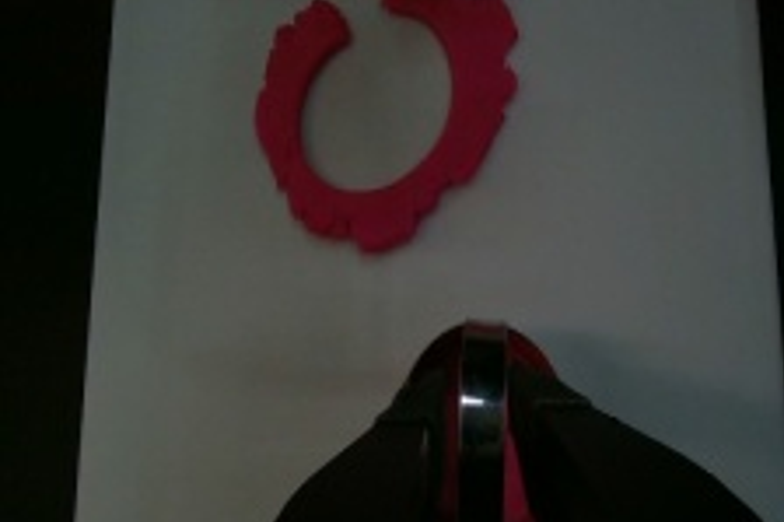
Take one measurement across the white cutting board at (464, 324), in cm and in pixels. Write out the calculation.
Actual size ≈ 26.5 cm
Edge pixels: (92, 324), (778, 324)
Size in pixels = 778 - 92 = 686 px
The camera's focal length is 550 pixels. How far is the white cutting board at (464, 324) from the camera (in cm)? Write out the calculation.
Distance = focal length · actual size / size in pixels = 550 · 26.5 / 686 = 21.2 cm
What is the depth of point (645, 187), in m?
0.209
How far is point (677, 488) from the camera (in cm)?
8.2
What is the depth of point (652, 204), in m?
0.208
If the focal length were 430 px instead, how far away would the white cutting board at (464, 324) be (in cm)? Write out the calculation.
Distance = focal length · actual size / size in pixels = 430 · 26.5 / 686 = 16.6 cm
